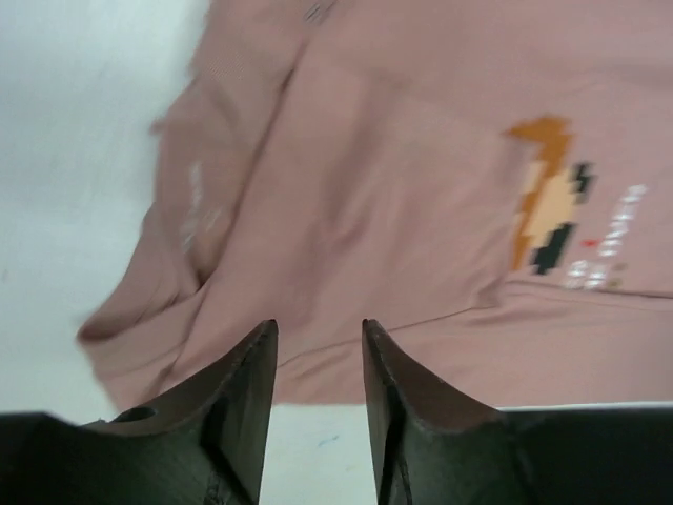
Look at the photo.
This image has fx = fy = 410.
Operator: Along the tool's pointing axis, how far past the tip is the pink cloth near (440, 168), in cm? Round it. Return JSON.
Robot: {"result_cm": 12}
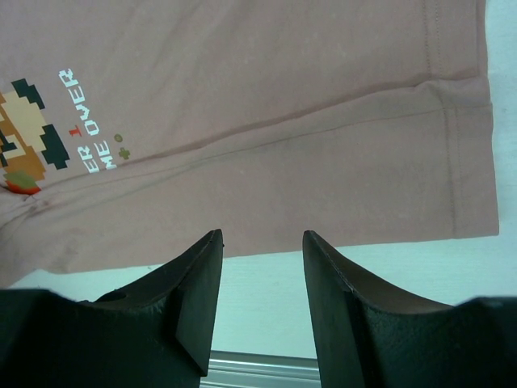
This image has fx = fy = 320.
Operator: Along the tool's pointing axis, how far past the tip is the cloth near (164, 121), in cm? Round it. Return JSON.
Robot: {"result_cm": 13}
